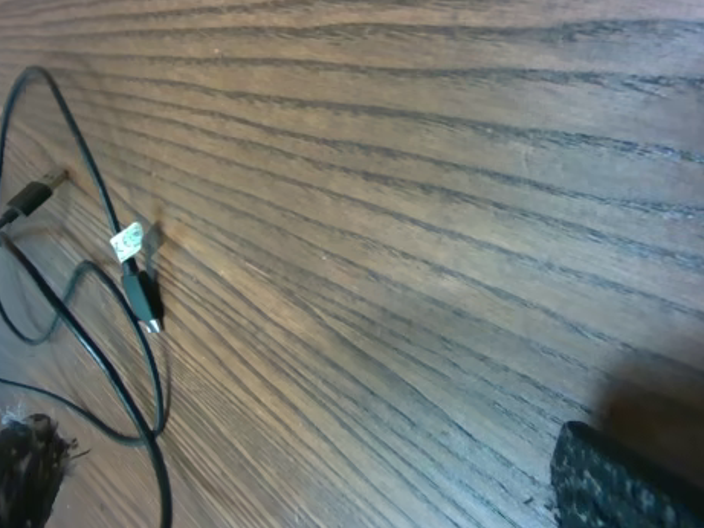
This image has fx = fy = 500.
The side offset from the fingertips to the small pale tag at column 127, row 241 works out to 8 centimeters to the left.
The forward distance from the fingertips along the gripper's axis to the small pale tag at column 127, row 241 is 12 centimeters.
